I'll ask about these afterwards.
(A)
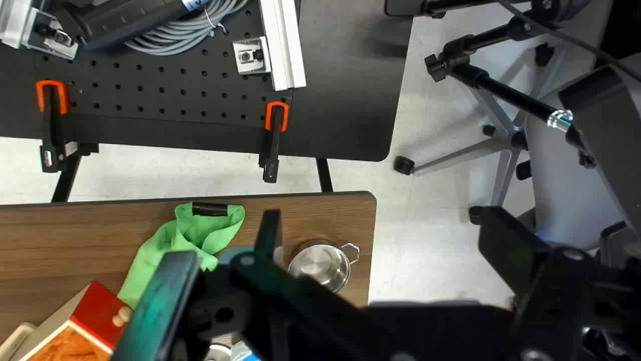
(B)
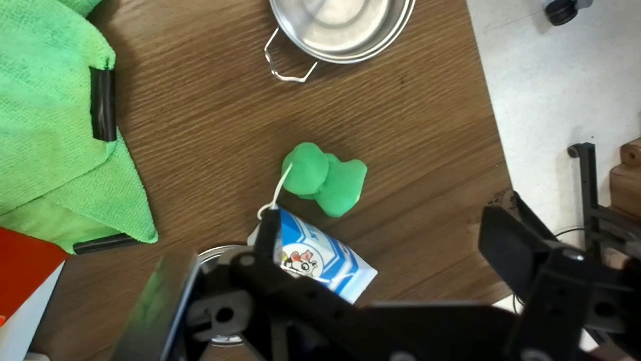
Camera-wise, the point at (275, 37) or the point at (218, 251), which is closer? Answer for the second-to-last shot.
point at (275, 37)

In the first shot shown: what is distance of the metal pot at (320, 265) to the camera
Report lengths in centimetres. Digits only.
59

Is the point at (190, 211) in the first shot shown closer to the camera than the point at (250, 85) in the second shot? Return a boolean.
False

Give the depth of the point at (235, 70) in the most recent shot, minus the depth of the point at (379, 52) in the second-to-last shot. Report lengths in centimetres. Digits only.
-25

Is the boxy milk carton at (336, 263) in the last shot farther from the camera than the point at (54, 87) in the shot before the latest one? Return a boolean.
False

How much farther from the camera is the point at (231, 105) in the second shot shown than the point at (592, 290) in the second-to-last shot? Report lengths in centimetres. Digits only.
17

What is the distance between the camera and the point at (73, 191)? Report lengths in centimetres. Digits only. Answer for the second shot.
26

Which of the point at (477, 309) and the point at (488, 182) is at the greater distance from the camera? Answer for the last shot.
point at (488, 182)

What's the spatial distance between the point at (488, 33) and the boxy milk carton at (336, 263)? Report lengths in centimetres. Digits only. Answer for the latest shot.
96

